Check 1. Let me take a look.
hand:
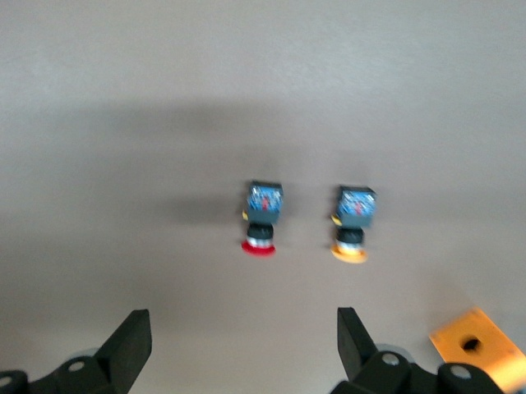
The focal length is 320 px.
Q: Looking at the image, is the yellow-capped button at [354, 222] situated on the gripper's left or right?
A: right
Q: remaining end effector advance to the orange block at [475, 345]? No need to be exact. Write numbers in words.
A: eighteen centimetres
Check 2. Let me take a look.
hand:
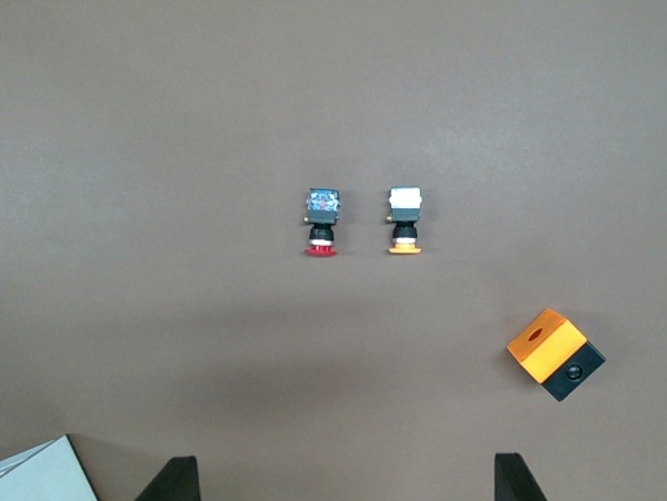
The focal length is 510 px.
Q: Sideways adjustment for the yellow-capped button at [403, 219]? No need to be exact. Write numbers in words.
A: right: four centimetres
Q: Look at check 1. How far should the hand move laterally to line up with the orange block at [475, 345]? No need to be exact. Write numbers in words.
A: right: twenty-five centimetres
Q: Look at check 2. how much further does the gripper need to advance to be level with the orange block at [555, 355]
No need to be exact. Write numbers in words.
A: thirty-eight centimetres
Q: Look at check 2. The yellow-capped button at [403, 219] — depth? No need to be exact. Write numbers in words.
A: fifty-eight centimetres
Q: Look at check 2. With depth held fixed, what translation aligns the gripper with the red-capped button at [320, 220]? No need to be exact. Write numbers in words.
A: left: five centimetres / up: eight centimetres
